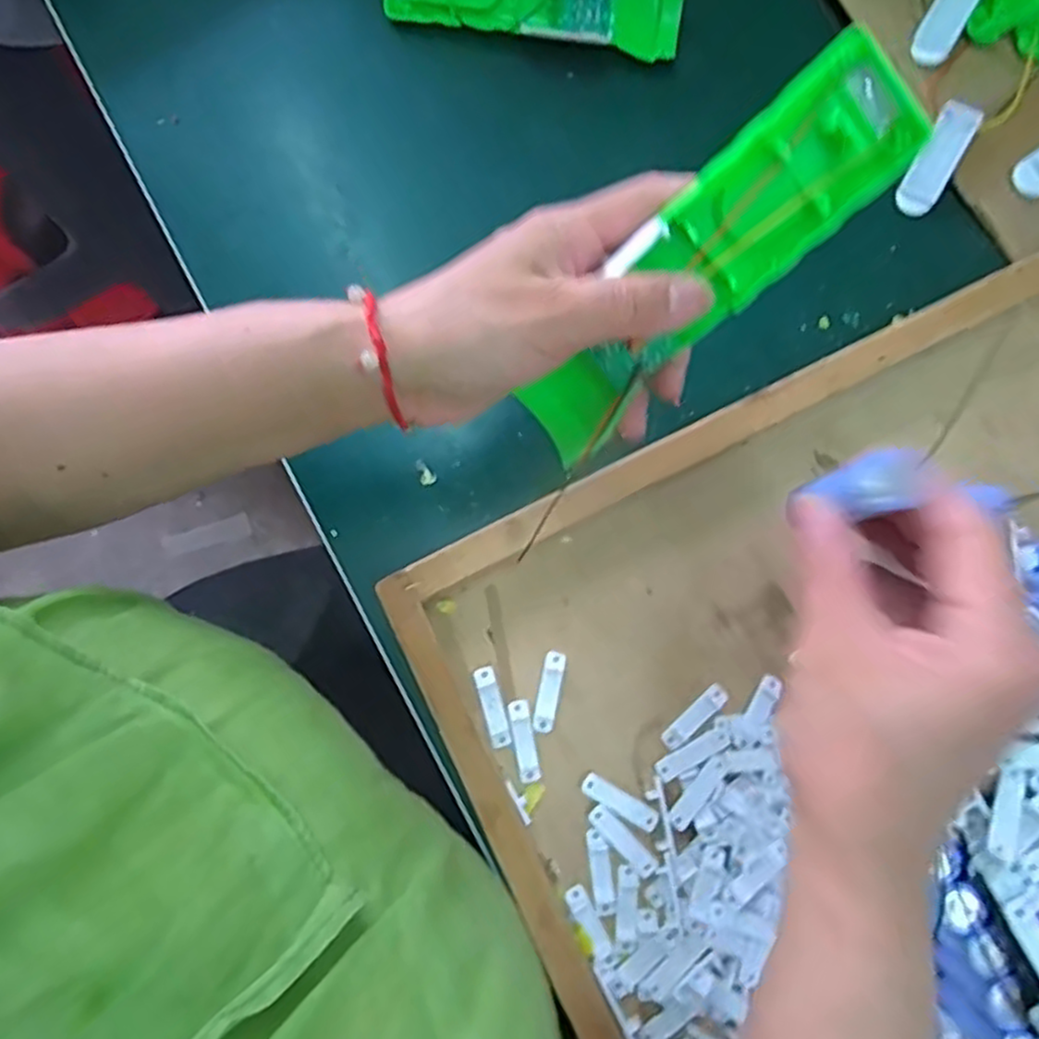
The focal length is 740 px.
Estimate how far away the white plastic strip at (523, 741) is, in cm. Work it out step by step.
Opposite edges: (515, 700), (531, 783)
True size ~ 4.0 cm
Apparent size = sqrt((531 - 515)**2 + (783 - 700)**2) = 85 px
Depth = focal length * true size / apparent size = 740 * 4.0 / 85 = 34.8 cm
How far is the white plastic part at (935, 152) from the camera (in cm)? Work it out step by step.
Opposite edges: (968, 105), (906, 216)
True size ~ 6.9 cm
Apparent size = sqrt((968 - 906)**2 + (216 - 105)**2) = 127 px
Depth = focal length * true size / apparent size = 740 * 6.9 / 127 = 40.2 cm
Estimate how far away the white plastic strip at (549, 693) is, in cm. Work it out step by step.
Opposite edges: (558, 652), (541, 734)
True size ~ 4.0 cm
Apparent size = sqrt((558 - 541)**2 + (734 - 652)**2) = 84 px
Depth = focal length * true size / apparent size = 740 * 4.0 / 84 = 35.2 cm
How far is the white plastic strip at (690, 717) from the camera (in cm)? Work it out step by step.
Opposite edges: (665, 747), (724, 689)
True size ~ 3.9 cm
Apparent size = sqrt((724 - 665)**2 + (747 - 689)**2) = 83 px
Depth = focal length * true size / apparent size = 740 * 3.9 / 83 = 34.8 cm
